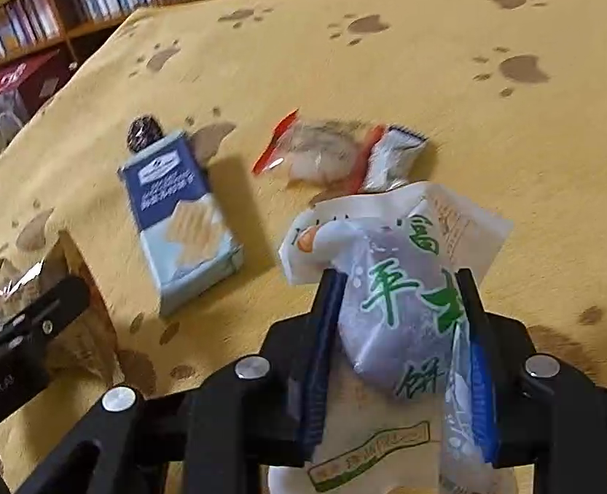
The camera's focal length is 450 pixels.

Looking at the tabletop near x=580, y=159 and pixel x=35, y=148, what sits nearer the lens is the tabletop near x=580, y=159.
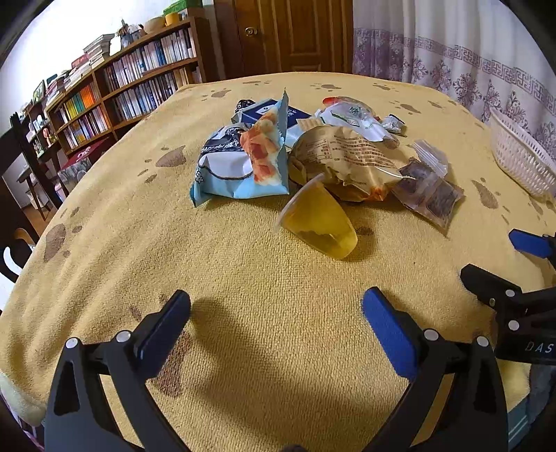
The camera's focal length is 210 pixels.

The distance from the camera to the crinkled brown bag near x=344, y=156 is 13.1 cm.
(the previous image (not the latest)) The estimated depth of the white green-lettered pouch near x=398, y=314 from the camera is 9.3 cm.
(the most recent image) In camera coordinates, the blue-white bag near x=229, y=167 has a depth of 13.9 cm.
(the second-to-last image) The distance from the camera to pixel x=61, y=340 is 19.5 cm.
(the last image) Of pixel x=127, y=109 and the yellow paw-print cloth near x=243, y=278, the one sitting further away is pixel x=127, y=109.
